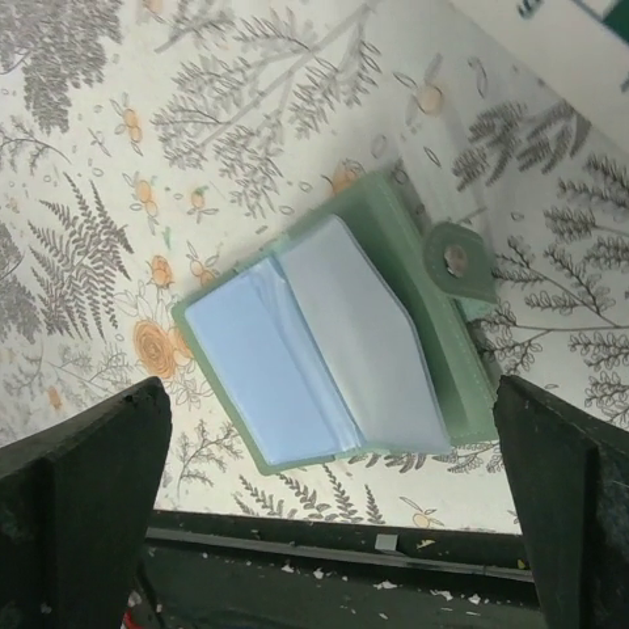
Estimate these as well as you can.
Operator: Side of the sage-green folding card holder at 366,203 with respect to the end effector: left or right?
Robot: My answer: right.
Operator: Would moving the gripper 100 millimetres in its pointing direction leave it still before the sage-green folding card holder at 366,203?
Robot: No
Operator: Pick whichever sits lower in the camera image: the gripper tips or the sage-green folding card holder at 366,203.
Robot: In the camera image, the gripper tips appear lower than the sage-green folding card holder at 366,203.
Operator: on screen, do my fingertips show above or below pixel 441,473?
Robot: The fingertips appear above pixel 441,473 in the photo.
